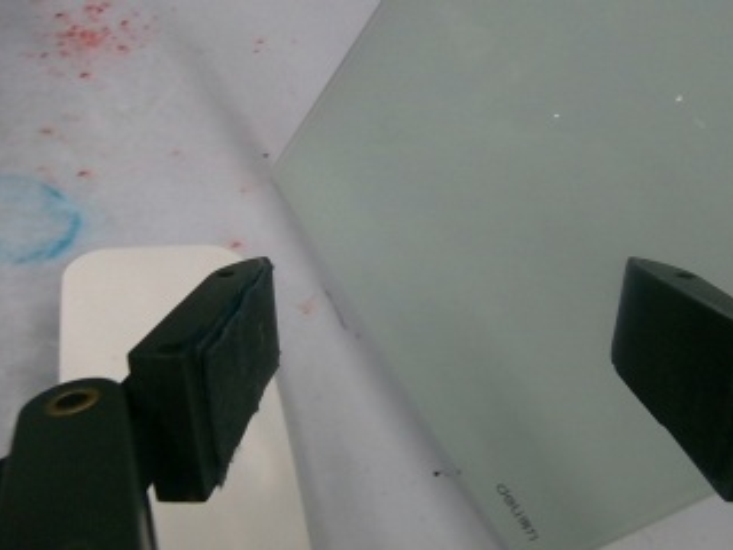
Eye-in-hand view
Operator: Does the spot at (422, 507) lie beyond 79 mm of the camera?
Robot: Yes.
Operator: Determine whether the block at (138, 310) or the panel at (610, 207) is closer to the camera.
Robot: Between the block at (138, 310) and the panel at (610, 207), the one more in the foreground is the panel.
Operator: From where this photo was taken, how far away is the spot at (152, 280)? Roughly is fine.
Robot: Looking through the camera, the spot at (152, 280) is about 191 mm away.
Operator: How far from the camera would you say the spot at (296, 154) is? Roughly is fine.
Robot: The spot at (296, 154) has a depth from the camera of 245 mm.
Operator: distance from camera to the spot at (553, 434)? Roughly is fine.
Robot: Looking through the camera, the spot at (553, 434) is about 167 mm away.
Operator: Quick one: depth of the spot at (166, 445)? Roughly is fine.
Robot: The spot at (166, 445) lies at roughly 70 mm from the camera.
Operator: depth of the spot at (276, 24)
Roughly is fine.
Robot: Along the camera's viewing axis, the spot at (276, 24) is 345 mm out.
Operator: Depth reading at the spot at (390, 498)? Roughly is fine.
Robot: The camera sees the spot at (390, 498) at a depth of 184 mm.
